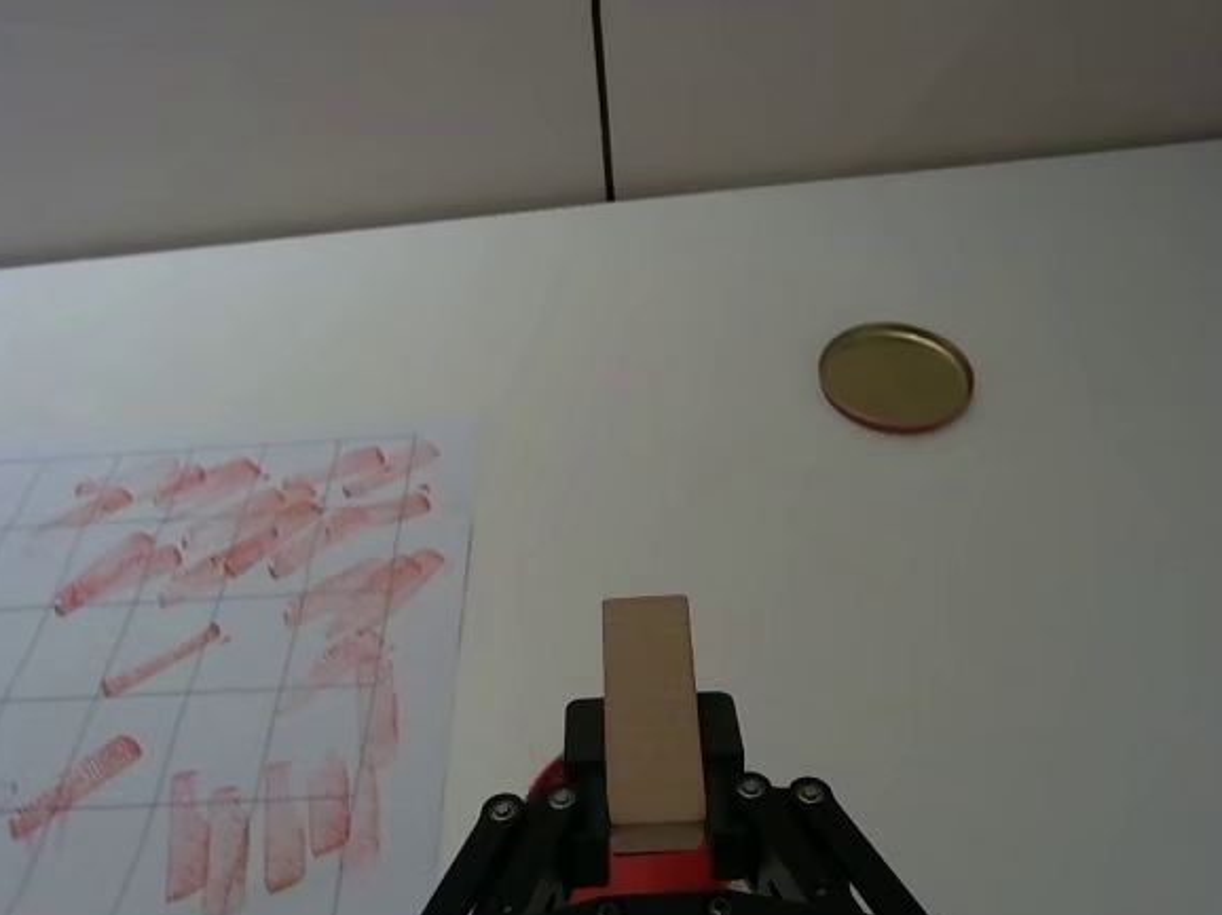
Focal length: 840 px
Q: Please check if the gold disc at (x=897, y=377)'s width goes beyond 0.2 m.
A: No
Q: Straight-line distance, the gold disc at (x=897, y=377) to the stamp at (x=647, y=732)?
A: That's roughly 10.3 in.
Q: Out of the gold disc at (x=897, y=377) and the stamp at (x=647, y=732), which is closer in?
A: The stamp is closer.
